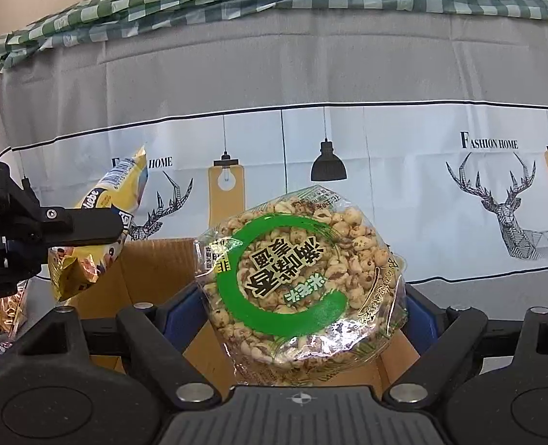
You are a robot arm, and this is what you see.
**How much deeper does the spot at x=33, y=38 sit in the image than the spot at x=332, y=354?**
0.416m

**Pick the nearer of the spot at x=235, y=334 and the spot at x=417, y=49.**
the spot at x=235, y=334

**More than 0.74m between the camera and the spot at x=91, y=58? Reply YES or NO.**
NO

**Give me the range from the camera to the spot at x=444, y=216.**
0.536m

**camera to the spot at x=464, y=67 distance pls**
0.542m

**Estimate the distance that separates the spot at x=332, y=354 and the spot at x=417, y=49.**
0.605m

